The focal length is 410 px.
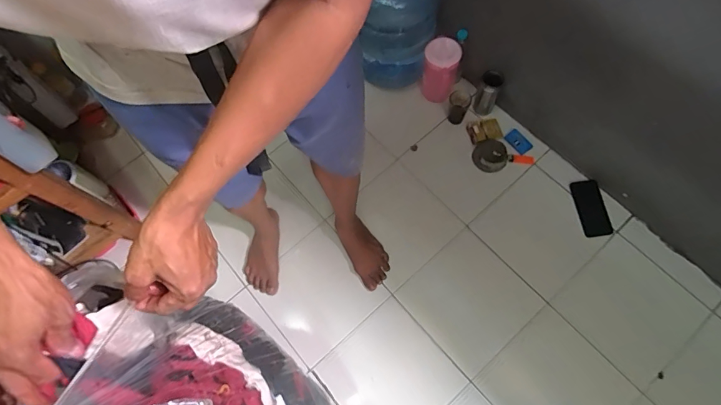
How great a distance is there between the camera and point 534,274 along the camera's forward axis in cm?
108.1

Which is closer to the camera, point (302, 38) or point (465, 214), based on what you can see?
point (302, 38)

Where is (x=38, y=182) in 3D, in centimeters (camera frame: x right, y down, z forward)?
(-64.4, -3.9, 82.2)

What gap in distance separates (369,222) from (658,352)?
795mm

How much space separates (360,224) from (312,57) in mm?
853

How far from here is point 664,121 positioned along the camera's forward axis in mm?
911

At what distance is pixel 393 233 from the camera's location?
4.035 ft

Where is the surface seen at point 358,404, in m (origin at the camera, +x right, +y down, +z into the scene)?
(-0.005, 0.495, 1.009)

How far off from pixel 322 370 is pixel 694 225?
98.1 centimetres

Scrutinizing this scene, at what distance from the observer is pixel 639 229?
1103mm

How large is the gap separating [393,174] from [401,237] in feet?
0.63

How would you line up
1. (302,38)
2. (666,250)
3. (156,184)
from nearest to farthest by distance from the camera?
(302,38)
(666,250)
(156,184)

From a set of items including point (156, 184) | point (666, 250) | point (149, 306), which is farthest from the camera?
point (156, 184)

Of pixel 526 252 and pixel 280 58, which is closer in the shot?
pixel 280 58

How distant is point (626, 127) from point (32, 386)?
1.18 metres

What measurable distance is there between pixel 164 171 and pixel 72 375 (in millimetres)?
967

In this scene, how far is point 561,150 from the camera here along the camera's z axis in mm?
1176

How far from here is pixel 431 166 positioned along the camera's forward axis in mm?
1230

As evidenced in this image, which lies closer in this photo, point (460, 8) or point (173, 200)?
point (173, 200)

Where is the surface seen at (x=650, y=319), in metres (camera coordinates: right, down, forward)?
(0.724, 0.292, 1.027)

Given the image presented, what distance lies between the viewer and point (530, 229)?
114.2cm

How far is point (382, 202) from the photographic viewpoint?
1.25 m

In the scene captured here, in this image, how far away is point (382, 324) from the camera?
107.8 cm
